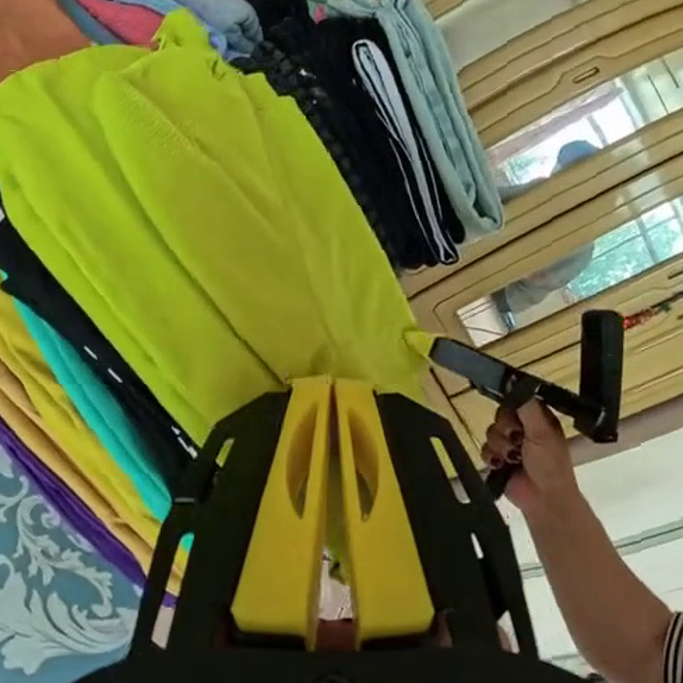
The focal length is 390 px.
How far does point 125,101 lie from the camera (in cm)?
20.5

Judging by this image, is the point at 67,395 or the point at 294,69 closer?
the point at 67,395

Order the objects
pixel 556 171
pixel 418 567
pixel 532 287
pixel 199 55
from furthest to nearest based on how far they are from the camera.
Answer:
pixel 532 287, pixel 556 171, pixel 199 55, pixel 418 567

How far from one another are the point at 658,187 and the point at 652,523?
1753mm

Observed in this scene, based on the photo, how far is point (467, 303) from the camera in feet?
5.47

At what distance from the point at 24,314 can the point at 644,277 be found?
1.85 metres

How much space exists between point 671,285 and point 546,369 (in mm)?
673

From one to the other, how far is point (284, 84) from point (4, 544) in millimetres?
809

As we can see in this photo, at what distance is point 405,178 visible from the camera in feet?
2.14

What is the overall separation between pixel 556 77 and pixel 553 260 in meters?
0.71

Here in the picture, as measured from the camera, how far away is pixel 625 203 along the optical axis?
1236 millimetres

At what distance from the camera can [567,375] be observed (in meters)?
1.63

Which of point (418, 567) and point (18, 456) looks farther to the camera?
point (18, 456)

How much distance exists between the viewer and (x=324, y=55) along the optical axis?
2.096 ft

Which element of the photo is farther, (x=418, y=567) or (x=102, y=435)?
(x=102, y=435)

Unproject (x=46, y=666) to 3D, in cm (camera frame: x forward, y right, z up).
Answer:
(20.5, -26.6, -27.8)

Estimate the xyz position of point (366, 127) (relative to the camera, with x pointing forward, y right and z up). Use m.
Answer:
(0.652, 0.045, 0.382)

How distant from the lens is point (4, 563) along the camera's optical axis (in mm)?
236

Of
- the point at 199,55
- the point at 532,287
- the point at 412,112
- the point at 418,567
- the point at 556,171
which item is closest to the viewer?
the point at 418,567

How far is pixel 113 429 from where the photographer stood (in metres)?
0.27

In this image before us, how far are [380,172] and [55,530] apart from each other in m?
0.70

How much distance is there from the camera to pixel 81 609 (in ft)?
0.87

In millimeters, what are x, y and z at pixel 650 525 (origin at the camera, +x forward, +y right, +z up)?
(1654, 1779, -976)
